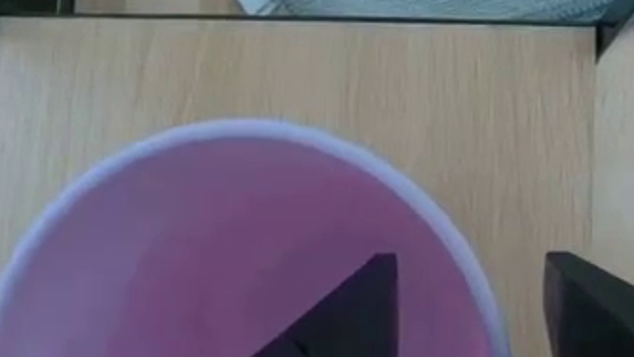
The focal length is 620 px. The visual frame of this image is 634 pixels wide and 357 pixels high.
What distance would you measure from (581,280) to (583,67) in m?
0.10

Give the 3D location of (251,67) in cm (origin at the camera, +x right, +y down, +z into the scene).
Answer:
(-1.9, -3.5, 19.7)

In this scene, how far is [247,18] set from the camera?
0.654 ft

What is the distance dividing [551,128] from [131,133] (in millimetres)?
130

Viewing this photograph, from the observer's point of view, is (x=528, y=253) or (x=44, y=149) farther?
(x=44, y=149)

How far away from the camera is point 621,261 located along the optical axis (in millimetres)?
205

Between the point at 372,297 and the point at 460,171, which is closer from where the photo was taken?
the point at 372,297

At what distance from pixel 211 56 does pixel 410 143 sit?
6.9 centimetres

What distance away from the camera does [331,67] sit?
0.624 feet

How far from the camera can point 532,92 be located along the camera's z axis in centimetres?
17.4

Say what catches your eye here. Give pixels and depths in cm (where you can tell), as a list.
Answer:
- lilac mug (200, 280)
- shelf board (278, 71): 19.4 cm

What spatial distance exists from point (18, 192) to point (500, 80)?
0.512 feet

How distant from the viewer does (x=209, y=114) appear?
0.20m

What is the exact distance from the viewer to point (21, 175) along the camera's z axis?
0.698ft

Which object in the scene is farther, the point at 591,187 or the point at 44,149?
the point at 44,149

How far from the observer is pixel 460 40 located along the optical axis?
0.18 metres

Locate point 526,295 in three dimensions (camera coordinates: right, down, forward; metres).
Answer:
(0.060, 0.033, 0.170)

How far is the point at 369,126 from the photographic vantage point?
0.19m
